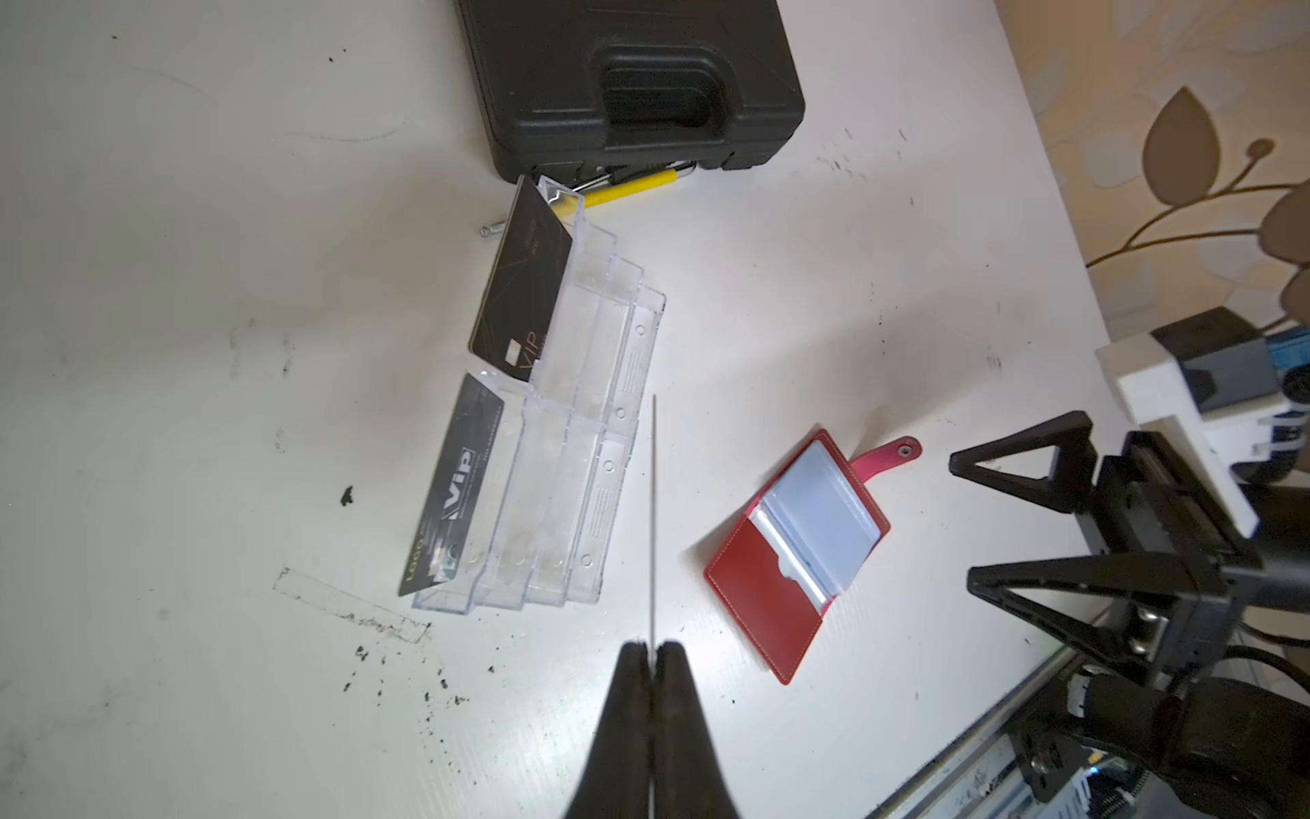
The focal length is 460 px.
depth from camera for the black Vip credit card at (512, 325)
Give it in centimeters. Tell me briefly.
It's 22.2 cm away.
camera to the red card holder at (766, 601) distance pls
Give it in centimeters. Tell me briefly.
About 34.2 cm from the camera.
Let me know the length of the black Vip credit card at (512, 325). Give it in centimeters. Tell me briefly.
About 8.5 cm.
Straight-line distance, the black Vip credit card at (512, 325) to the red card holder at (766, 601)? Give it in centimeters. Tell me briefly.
My estimate is 26.0 cm.
